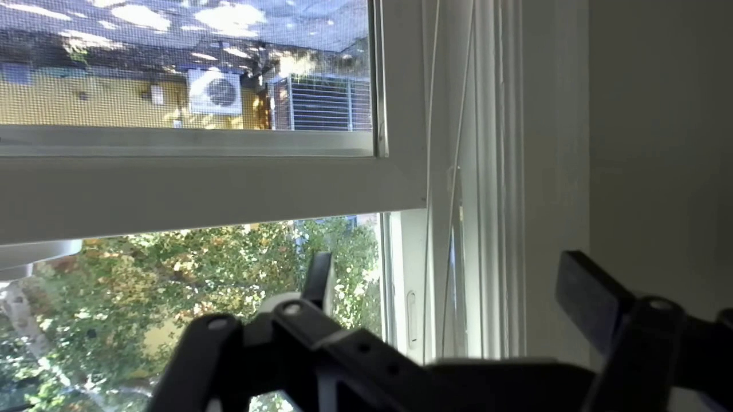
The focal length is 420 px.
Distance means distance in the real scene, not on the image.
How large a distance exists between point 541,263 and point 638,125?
20.3 centimetres

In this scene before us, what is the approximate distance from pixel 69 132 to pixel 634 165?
1.533 ft

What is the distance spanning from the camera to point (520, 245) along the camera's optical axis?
31.8 centimetres

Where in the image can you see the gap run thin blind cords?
(426, 248)

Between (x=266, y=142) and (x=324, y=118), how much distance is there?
0.162ft

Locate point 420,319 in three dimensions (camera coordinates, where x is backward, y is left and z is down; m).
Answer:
(-0.360, -0.043, 0.094)

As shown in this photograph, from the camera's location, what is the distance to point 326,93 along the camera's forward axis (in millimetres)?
310

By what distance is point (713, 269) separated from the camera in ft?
1.76

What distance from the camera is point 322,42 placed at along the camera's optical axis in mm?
307

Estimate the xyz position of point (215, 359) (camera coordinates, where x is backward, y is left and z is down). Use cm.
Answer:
(-9.3, 3.4, 3.3)

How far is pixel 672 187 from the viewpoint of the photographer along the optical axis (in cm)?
46.5

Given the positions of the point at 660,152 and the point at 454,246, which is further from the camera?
the point at 660,152

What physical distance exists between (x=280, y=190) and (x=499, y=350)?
0.21 meters

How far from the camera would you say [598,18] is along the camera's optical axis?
36.1 centimetres

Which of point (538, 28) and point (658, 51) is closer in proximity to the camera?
point (538, 28)

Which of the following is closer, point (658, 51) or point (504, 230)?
point (504, 230)

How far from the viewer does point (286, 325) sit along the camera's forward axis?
0.353 ft

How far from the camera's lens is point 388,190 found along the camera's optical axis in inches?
12.19
